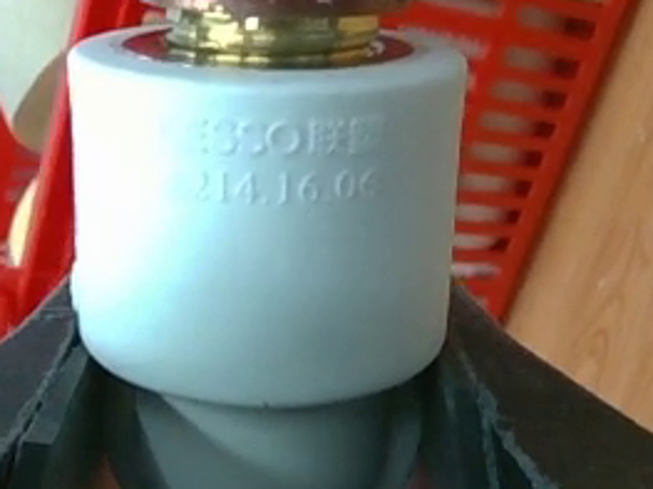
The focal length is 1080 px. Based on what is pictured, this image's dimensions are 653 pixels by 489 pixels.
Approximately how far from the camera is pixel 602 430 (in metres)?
0.089

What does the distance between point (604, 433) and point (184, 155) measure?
4.2 centimetres

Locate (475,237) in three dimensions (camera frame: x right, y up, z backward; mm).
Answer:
(65, 4, -480)

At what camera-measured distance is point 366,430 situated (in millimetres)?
108

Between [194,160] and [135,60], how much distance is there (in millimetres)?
12

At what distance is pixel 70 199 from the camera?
0.382 m

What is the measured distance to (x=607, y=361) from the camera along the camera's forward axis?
0.449 m

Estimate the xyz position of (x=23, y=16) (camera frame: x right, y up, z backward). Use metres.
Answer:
(-0.141, 0.106, -0.484)

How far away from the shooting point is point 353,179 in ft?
0.313

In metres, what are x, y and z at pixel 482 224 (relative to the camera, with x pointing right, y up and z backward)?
(0.068, 0.010, -0.477)

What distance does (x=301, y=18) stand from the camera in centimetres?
9.5

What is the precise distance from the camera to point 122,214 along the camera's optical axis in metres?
0.098

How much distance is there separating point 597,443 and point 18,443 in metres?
0.044

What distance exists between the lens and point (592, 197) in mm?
468

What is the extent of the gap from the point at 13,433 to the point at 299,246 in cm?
2.9

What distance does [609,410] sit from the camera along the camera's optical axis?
0.309ft

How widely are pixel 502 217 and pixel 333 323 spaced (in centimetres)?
39.3
